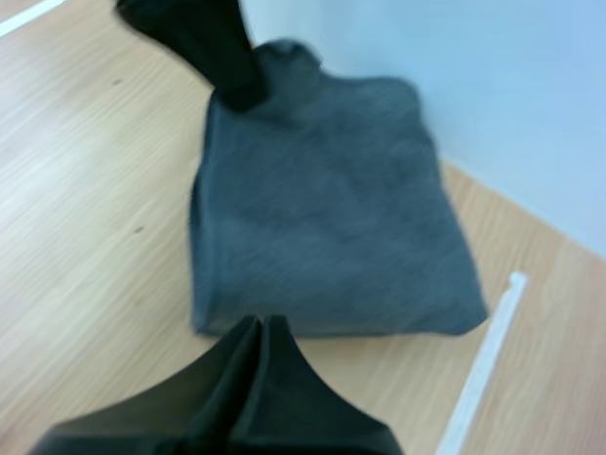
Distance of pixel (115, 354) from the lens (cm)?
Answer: Approx. 21.9 cm.
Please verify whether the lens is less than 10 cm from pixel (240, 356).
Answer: Yes.
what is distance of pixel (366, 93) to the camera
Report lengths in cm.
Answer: Approx. 27.1 cm.
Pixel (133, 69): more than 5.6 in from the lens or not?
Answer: Yes.
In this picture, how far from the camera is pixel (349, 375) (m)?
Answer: Approx. 0.232 m.
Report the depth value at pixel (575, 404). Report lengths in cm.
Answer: Approx. 24.3 cm.
